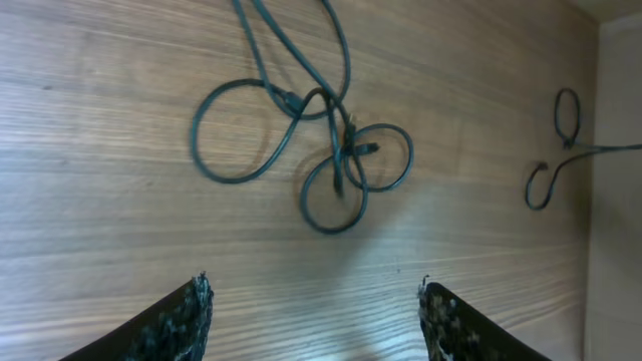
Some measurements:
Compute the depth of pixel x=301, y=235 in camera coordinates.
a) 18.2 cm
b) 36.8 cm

b

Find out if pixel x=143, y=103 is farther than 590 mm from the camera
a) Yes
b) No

b

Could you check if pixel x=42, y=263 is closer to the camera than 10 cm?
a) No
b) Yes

a

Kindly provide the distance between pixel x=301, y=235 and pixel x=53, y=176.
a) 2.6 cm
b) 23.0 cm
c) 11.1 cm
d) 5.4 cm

b

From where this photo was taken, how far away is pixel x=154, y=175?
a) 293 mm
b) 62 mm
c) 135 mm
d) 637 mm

a

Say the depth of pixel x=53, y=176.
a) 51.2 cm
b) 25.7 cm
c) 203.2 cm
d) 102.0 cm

b

